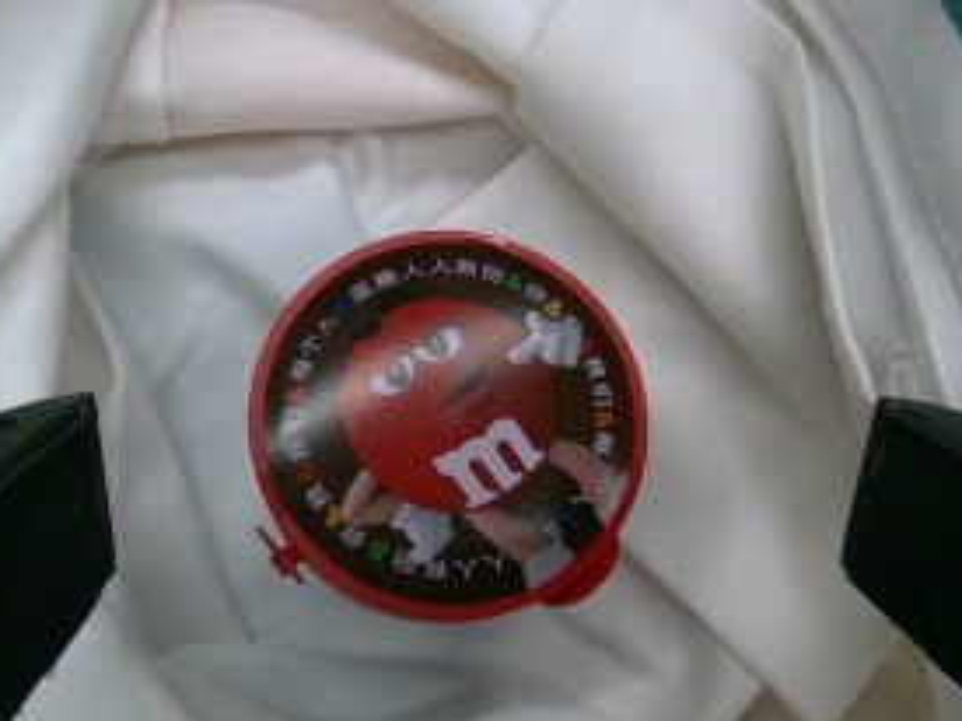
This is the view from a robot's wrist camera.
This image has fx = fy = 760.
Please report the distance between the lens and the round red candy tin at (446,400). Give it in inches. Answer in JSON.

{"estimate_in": 4.7}

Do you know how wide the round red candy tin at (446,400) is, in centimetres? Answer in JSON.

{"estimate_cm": 6.3}

